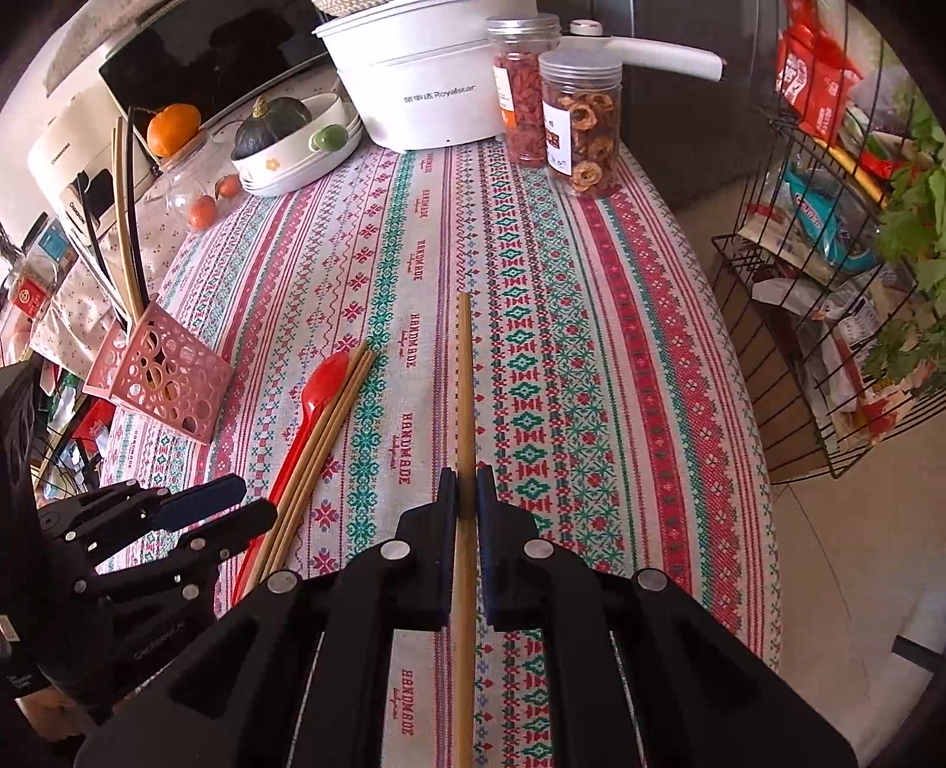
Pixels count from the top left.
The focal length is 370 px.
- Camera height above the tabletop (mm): 181
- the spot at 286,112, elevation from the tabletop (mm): 101
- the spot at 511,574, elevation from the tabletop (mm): 98
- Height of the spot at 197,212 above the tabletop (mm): 42
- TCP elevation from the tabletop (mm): 51
